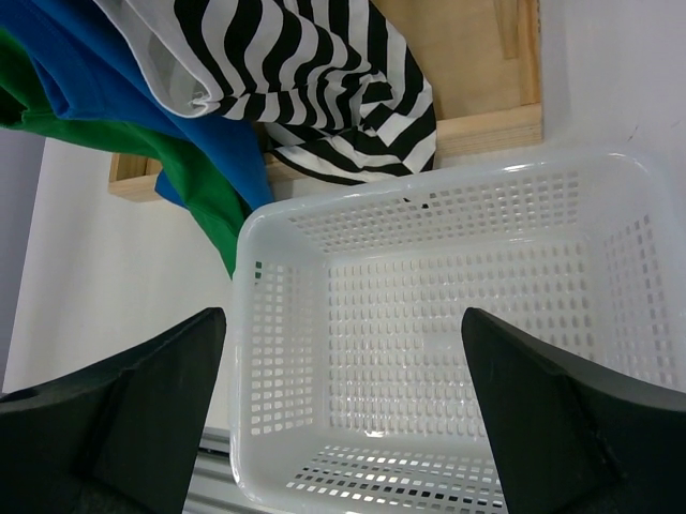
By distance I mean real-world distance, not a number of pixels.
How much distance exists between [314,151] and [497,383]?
372 mm

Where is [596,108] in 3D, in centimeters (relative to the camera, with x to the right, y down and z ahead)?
(23.0, -14.1, 38.3)

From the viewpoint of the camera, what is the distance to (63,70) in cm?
28.6

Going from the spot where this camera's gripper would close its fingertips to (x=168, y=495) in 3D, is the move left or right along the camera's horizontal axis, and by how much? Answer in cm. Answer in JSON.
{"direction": "left", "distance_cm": 4.2}

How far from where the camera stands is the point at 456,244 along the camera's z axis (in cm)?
41.5

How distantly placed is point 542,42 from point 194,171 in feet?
1.245

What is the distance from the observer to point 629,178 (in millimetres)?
284

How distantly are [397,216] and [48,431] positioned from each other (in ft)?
1.102

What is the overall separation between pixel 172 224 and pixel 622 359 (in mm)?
558

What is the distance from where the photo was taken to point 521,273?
38.7 centimetres

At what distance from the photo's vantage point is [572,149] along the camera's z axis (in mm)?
294

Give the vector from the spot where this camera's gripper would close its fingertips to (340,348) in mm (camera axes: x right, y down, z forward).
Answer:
(-6, 74, 305)

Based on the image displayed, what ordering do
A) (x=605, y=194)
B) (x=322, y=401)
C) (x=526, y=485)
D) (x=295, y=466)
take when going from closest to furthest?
(x=526, y=485) → (x=605, y=194) → (x=295, y=466) → (x=322, y=401)

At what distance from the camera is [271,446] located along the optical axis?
1.270ft

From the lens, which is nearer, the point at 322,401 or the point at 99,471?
the point at 99,471

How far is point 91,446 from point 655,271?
31.6 cm

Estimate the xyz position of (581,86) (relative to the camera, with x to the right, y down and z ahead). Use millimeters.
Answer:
(221, -166, 391)

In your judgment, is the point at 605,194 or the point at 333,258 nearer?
the point at 605,194

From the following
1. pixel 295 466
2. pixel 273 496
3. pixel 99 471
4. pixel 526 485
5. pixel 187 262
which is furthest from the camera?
pixel 187 262

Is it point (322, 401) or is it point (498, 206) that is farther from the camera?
point (322, 401)

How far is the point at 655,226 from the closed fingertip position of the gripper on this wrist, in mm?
237

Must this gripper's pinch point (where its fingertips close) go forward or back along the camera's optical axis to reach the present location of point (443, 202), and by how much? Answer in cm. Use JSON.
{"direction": "forward", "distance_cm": 20.3}

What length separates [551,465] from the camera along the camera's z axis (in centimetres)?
8.5

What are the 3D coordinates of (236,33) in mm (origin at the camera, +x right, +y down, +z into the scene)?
(-70, -143, 261)

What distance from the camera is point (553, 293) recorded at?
372 millimetres

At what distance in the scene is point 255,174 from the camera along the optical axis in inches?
17.12

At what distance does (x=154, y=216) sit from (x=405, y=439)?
0.470 meters
